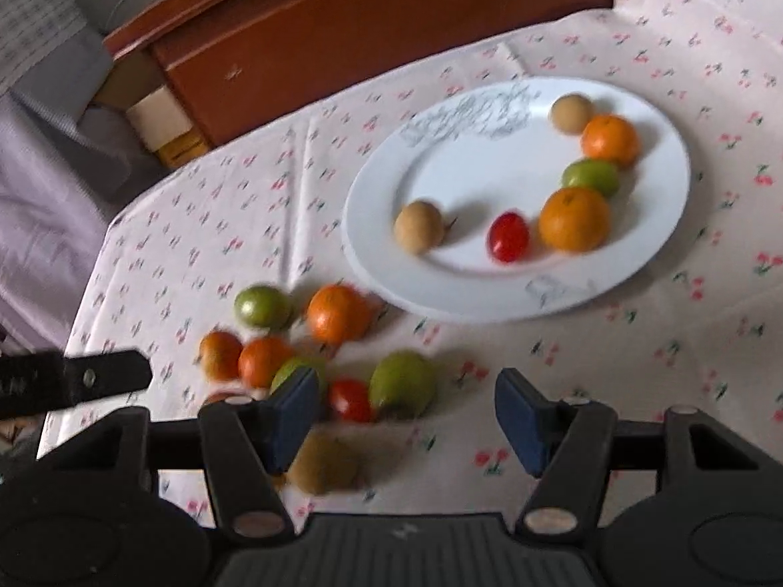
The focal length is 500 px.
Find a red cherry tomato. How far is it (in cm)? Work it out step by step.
Position in the image: (508, 236)
Opposite edges: (487, 237), (529, 237)
Size in the image = 529 − 487 = 42 px
Physical size ≈ 2.1 cm
Depth = focal length × physical size ÷ size in the image = 500 × 2.1 ÷ 42 = 25.0 cm
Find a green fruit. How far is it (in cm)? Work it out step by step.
Position in the image: (404, 377)
Opposite edges: (371, 378), (436, 387)
Size in the image = √((436 − 371)² + (387 − 378)²) = 66 px
Physical size ≈ 2.8 cm
Depth = focal length × physical size ÷ size in the image = 500 × 2.8 ÷ 66 = 21.2 cm
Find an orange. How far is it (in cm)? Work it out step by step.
Position in the image: (575, 218)
Opposite edges: (574, 186), (574, 252)
Size in the image = 252 − 186 = 66 px
Physical size ≈ 3.1 cm
Depth = focal length × physical size ÷ size in the image = 500 × 3.1 ÷ 66 = 23.5 cm
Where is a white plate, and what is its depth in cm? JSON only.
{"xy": [486, 151], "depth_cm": 31.3}
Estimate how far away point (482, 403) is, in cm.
20.5
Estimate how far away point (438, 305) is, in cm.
23.4
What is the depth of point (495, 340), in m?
0.224
